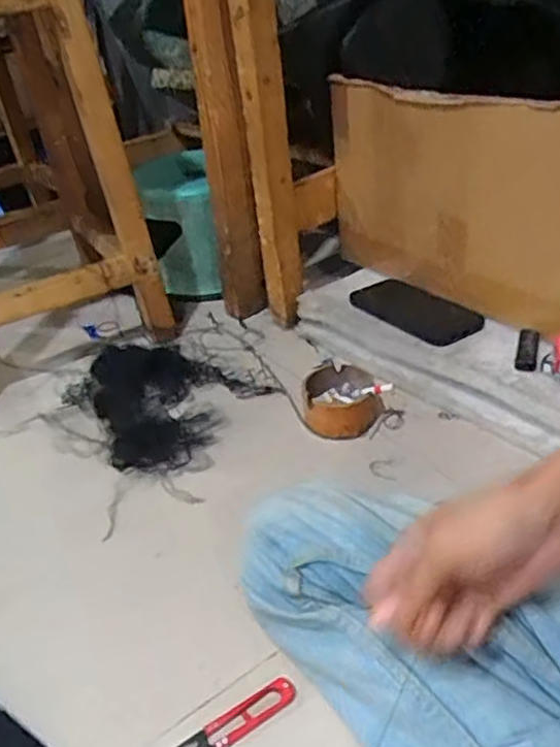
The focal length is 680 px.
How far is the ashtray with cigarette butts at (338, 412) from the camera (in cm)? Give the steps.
Edge pixels: (303, 404), (383, 404)
True size parallel to the image plane ~ 9.2 cm
Size in the image = 383 - 303 = 80 px
Depth = focal length * true size / size in the image = 680 * 9.2 / 80 = 78.2 cm
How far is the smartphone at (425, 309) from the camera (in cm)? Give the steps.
Edge pixels: (356, 290), (470, 336)
True size parallel to the image plane ~ 15.2 cm
Size in the image = sqrt((470 - 356)**2 + (336 - 290)**2) = 123 px
Depth = focal length * true size / size in the image = 680 * 15.2 / 123 = 84.0 cm
